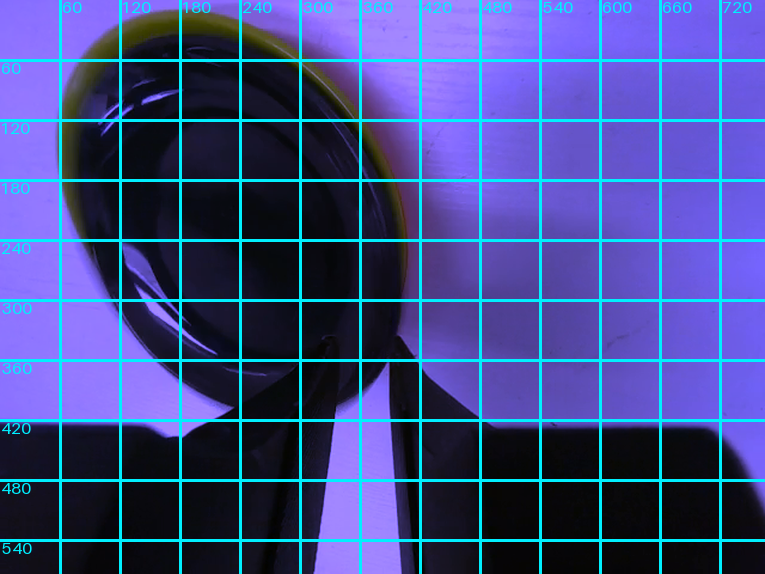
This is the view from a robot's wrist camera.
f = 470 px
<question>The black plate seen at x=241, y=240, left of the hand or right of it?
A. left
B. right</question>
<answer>A. left</answer>
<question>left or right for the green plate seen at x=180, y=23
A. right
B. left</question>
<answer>B. left</answer>
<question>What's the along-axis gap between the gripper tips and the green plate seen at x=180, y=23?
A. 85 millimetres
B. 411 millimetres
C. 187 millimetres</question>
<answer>A. 85 millimetres</answer>
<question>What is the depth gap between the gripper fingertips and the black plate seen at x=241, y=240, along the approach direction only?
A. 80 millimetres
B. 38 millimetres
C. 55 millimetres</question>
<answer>C. 55 millimetres</answer>
